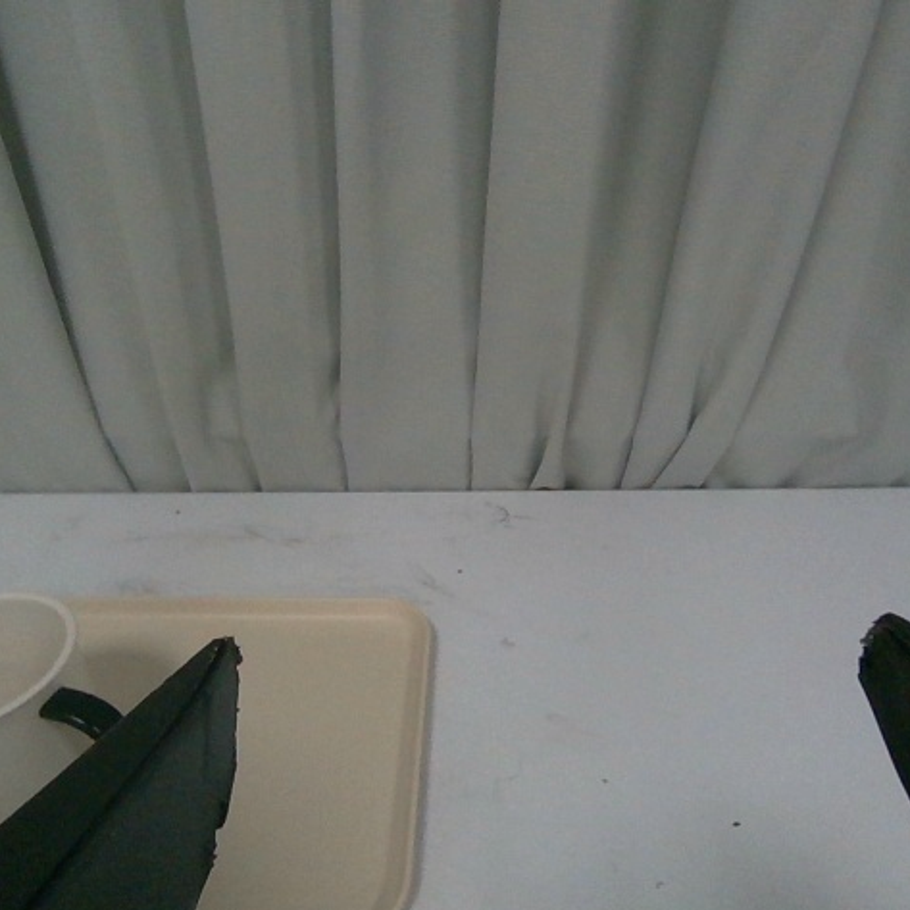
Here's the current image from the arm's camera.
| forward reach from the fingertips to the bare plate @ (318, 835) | 15 centimetres. |
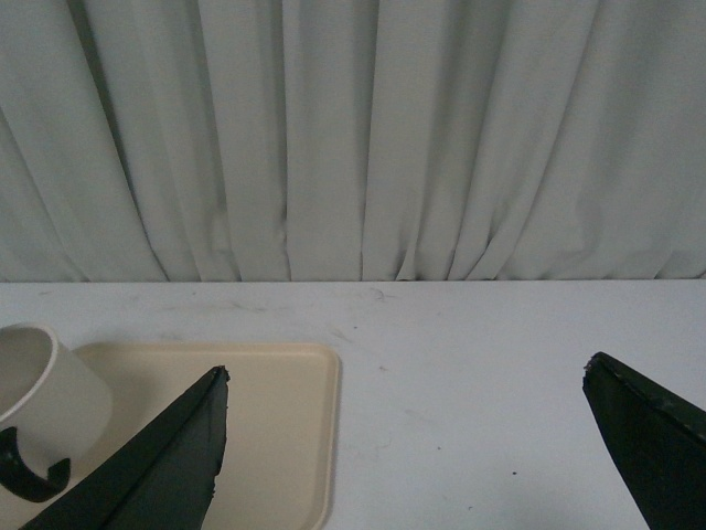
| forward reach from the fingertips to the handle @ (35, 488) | 10 centimetres. |
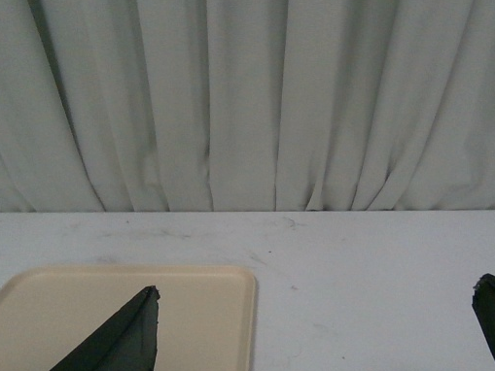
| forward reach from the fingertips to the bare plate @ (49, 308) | 25 centimetres. |
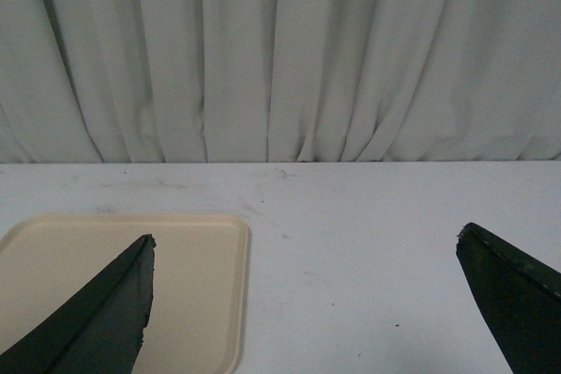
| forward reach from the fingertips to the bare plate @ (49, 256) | 25 centimetres. |
